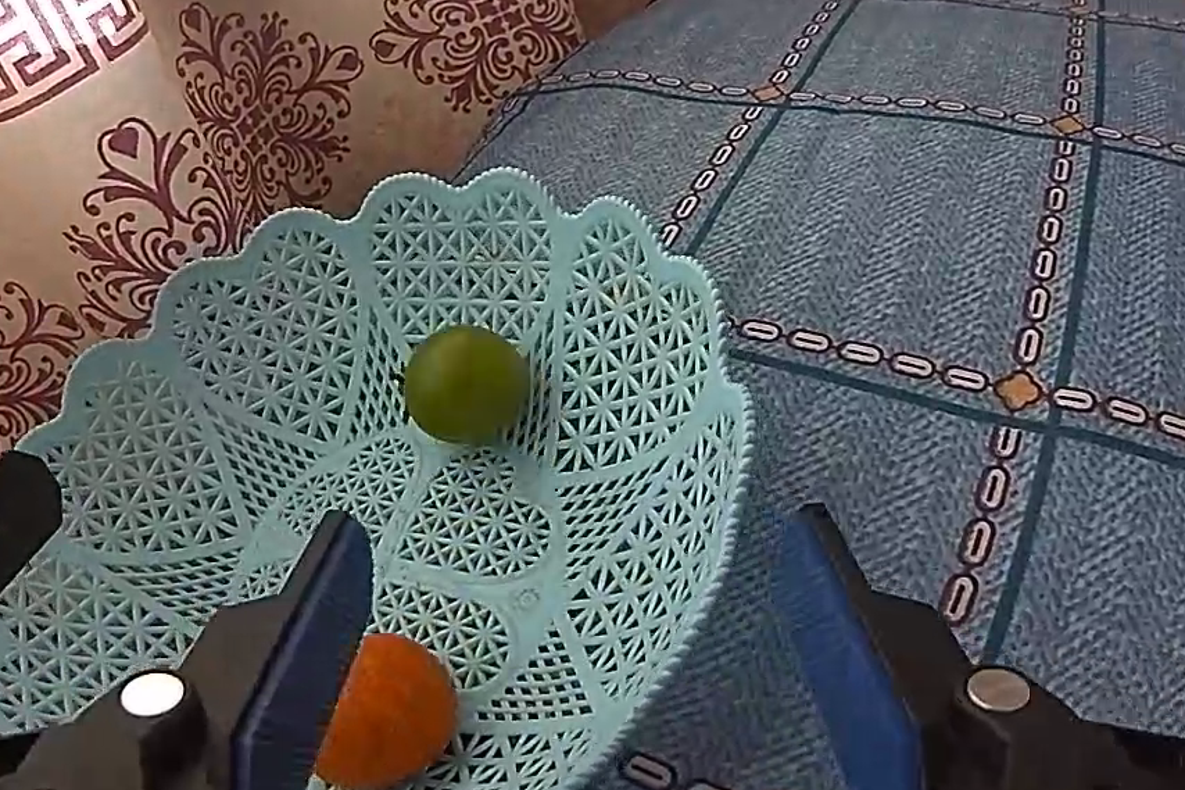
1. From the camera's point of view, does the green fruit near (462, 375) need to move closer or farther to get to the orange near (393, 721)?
closer
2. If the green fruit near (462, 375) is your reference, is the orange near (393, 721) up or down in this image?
down
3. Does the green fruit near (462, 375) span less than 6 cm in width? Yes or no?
Yes.
